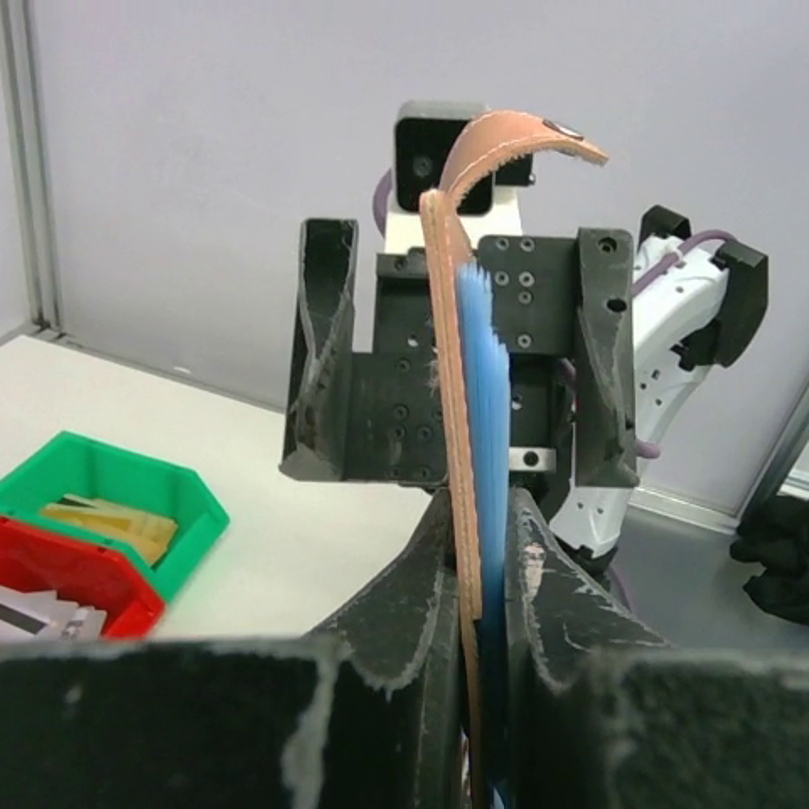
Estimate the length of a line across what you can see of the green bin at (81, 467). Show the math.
Actual size ≈ 18.5 cm
Edge pixels: (26, 460), (207, 550)
Size in the image = √((207 - 26)² + (550 - 460)²) = 202 px
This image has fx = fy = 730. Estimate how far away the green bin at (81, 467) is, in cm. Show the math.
Distance from the camera = focal length · actual size / size in the image = 730 · 18.5 / 202 = 66.9 cm
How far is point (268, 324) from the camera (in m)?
0.982
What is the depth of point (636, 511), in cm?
95.3
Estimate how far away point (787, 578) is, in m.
0.844
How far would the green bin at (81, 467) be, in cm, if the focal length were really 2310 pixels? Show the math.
Distance from the camera = focal length · actual size / size in the image = 2310 · 18.5 / 202 = 211.6 cm
